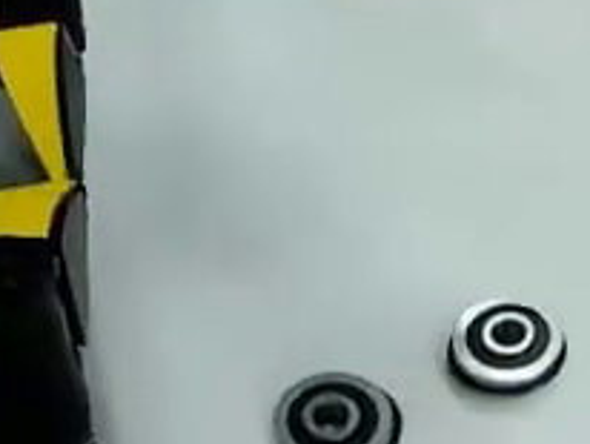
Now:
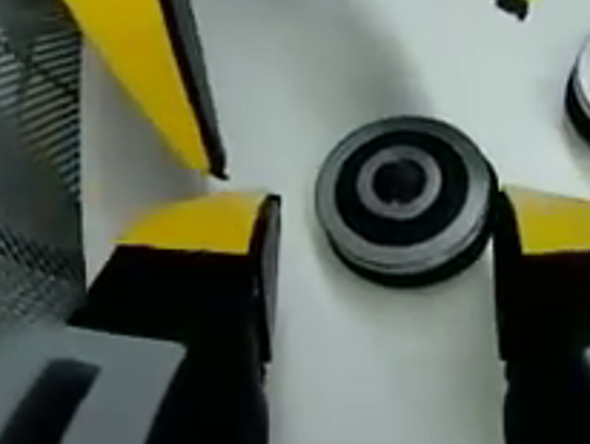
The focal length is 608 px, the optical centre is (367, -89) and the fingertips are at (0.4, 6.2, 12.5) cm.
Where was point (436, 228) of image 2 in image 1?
out of view
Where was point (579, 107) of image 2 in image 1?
[455, 360]
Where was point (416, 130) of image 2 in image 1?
[342, 382]
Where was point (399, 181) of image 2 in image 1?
[331, 415]
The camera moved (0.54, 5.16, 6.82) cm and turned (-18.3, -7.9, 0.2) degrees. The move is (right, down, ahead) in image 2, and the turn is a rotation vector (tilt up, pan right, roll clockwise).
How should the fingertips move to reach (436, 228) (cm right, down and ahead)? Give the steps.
Same point in image 1: out of view, so can't triangulate
Depth ≈ 12.2 cm
Right of the camera ≈ 1.5 cm
Down from the camera ≈ 7.1 cm
Offset = (right, down, depth) − fingertips = (1.5, 7.1, 12.2) − (0.4, 6.2, 12.5) = (1.1, 0.9, -0.3) cm
Between the fingers? yes
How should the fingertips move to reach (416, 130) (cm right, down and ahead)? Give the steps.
Same point in image 1: (342, 382)
Lens distortion: too large to triangulate
Depth ≈ 14.2 cm
Right of the camera ≈ 1.2 cm
Down from the camera ≈ 5.4 cm
Offset = (right, down, depth) − fingertips = (1.2, 5.4, 14.2) − (0.4, 6.2, 12.5) = (0.8, -0.8, 1.7) cm
Between the fingers? no
